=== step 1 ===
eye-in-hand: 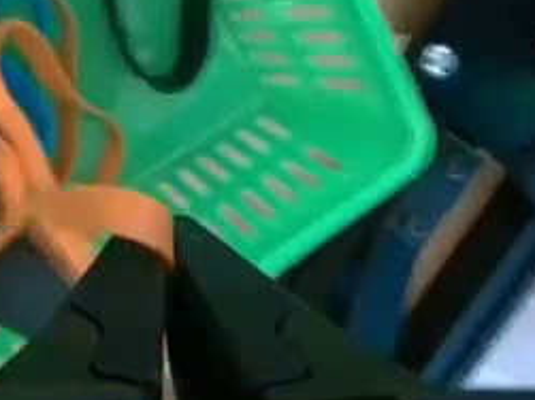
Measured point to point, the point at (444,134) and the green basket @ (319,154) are 5 cm apart.
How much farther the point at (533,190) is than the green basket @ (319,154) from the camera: 4 cm.
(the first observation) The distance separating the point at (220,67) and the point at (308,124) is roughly 3 cm.
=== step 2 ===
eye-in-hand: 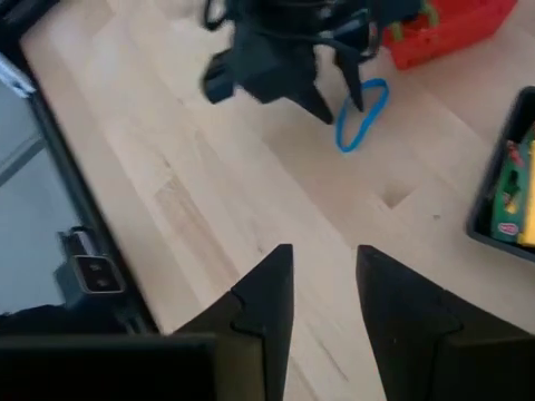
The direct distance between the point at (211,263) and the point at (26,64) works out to 43 cm.
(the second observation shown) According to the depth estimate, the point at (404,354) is 7 cm from the camera.
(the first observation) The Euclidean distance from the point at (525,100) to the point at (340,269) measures 8 cm.
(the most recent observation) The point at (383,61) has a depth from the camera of 33 cm.
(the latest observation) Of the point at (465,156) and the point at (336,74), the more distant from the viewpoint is the point at (336,74).
